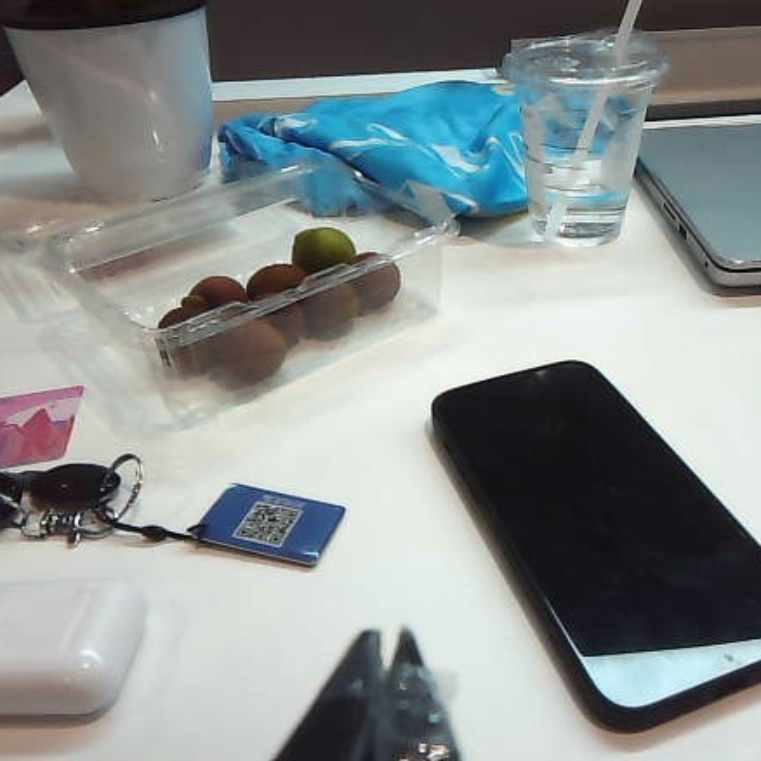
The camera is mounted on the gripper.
remaining stroke from the fingertips to the black phone @ (612, 527) (m) ... 0.152
distance from camera to the white case @ (40, 643) (m) ... 0.237
left/right shift for the black phone @ (612, 527) (m; positive means right) ... +0.061
the blue tag @ (270, 523) approach depth from the gripper tips (m) ... 0.161
fingertips to the straw @ (584, 138) (m) ... 0.393
sideways offset of the blue tag @ (270, 523) from fingertips (m; count right as positive) ... -0.065
